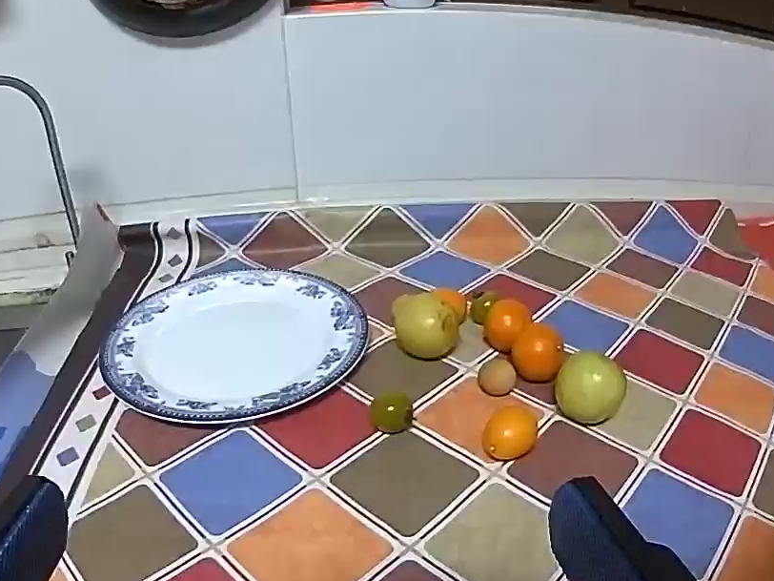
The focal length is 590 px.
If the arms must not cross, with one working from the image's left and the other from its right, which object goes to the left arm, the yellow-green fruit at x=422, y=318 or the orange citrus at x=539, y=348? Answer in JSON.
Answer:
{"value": "the yellow-green fruit"}
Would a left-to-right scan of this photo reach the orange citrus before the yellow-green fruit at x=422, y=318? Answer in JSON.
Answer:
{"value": "no"}
